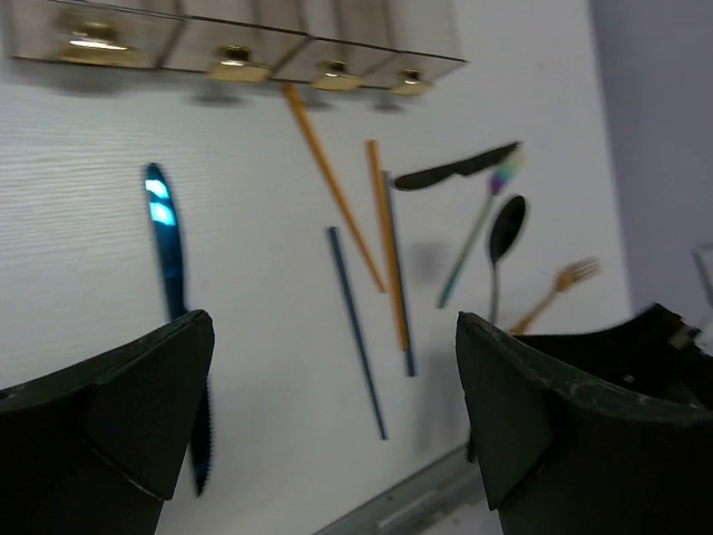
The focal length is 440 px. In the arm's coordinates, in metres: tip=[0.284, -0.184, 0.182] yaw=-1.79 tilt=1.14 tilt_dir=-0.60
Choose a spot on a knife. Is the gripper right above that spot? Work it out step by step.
Knife: pixel (162, 208)
Spot straight below the gripper: (178, 321)
Error right in the image ≈ -0.015 m
Error up in the image ≈ 0.071 m
Image right, in the arm's axes = (cos(yaw), sin(yaw)) = (cos(-1.79), sin(-1.79)) = (-0.217, -0.976)
Image up, in the arm's axes = (-sin(yaw), cos(yaw)) = (0.976, -0.217)
Move = error right × image right + error up × image up = -0.015 × (-0.217, -0.976) + 0.071 × (0.976, -0.217) = (0.073, -0.001) m
Target = tip + move = (0.284, -0.184) + (0.073, -0.001) = (0.357, -0.185) m
Distance to move = √(0.073² + (-0.001)²) = 0.073 m
Lined up (within 0.02 m)? 0.073 ≥ 0.02, so no
